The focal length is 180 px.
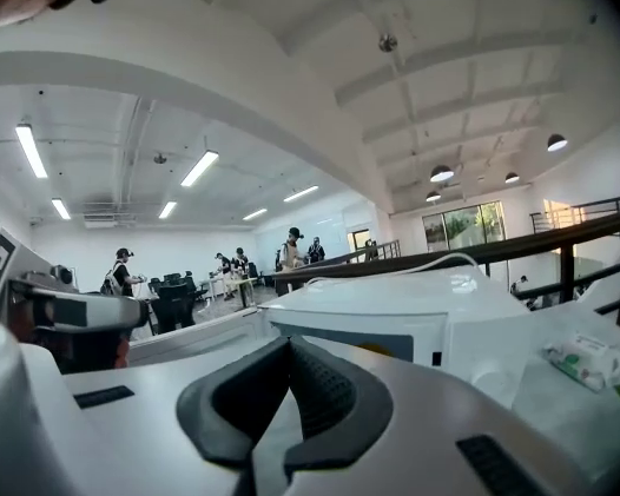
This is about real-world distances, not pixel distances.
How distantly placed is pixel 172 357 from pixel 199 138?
3.970 meters

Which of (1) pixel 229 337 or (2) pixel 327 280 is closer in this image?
(1) pixel 229 337

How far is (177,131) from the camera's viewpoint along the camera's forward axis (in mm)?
2380

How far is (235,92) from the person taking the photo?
0.935 meters

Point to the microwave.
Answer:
[401, 303]

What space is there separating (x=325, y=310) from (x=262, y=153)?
182.88 inches

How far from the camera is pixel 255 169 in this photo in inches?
183.57

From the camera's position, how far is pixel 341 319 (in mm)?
285

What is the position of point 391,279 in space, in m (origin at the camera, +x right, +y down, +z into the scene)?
(0.209, 0.080, 0.436)

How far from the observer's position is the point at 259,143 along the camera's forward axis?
3608mm

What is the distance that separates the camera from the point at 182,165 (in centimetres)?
339.5

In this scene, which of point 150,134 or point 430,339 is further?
point 150,134

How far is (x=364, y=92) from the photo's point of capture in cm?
253.4

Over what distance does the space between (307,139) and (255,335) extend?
187.3 cm

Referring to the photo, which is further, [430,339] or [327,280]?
[327,280]

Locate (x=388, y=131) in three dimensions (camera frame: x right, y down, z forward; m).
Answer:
(1.912, -2.761, 3.690)

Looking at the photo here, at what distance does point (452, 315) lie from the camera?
0.633 ft

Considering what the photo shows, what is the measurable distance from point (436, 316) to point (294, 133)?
1.747m
